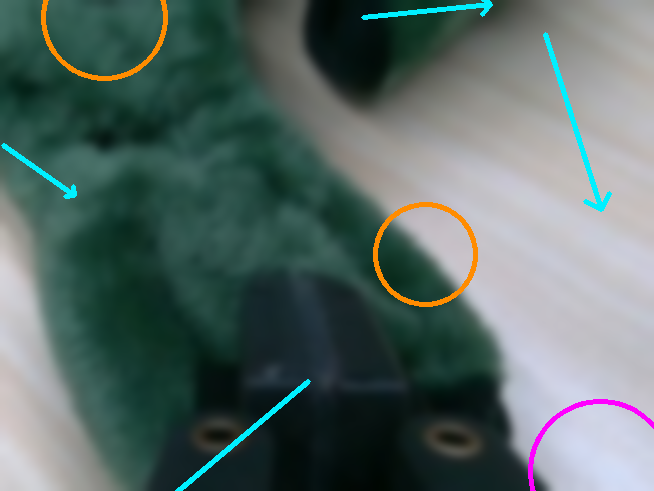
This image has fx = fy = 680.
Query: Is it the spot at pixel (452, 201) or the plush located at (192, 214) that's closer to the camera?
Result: plush located at (192, 214)
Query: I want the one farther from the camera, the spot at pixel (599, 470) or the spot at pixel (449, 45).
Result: spot at pixel (449, 45)
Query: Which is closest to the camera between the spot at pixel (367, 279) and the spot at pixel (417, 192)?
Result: spot at pixel (367, 279)
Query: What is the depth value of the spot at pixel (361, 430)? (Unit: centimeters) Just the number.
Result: 7.4
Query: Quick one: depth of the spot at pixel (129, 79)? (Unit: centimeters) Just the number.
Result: 12.7
